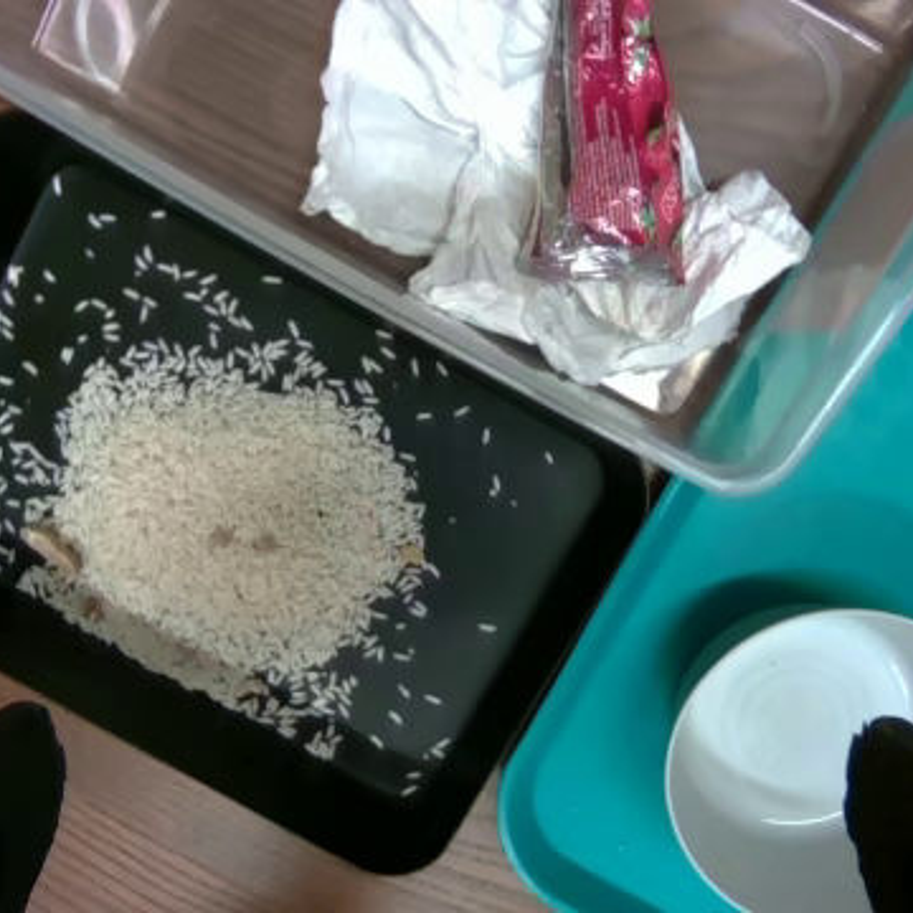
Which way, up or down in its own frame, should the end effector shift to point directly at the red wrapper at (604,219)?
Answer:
up
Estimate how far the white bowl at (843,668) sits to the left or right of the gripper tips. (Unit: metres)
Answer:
right: 0.151 metres
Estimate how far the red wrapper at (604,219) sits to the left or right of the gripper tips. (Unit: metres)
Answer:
right: 0.045 metres
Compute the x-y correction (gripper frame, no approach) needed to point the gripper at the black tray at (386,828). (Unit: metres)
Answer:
left: 0.029 metres / down: 0.207 metres
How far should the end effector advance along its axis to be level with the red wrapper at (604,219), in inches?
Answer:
7.6 inches
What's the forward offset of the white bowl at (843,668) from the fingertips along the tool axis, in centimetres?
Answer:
18.3 centimetres
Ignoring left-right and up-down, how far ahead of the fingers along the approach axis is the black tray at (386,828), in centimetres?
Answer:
16.1 centimetres
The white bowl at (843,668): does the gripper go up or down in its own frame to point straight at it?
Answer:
down
